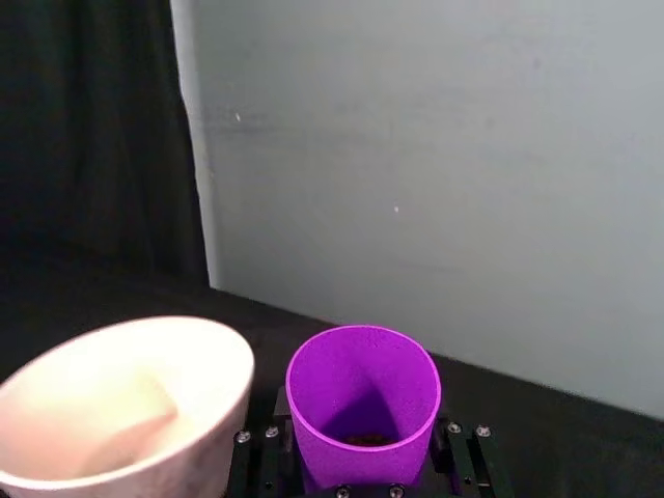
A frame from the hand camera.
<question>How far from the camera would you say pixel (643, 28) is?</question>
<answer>around 17.8 inches</answer>
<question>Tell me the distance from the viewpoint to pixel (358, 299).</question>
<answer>around 30.1 inches</answer>
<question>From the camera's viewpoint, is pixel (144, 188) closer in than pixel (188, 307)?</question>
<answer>no</answer>
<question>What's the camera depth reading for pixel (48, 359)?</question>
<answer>around 9.5 inches</answer>
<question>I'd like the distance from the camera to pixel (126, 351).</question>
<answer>around 10.7 inches</answer>
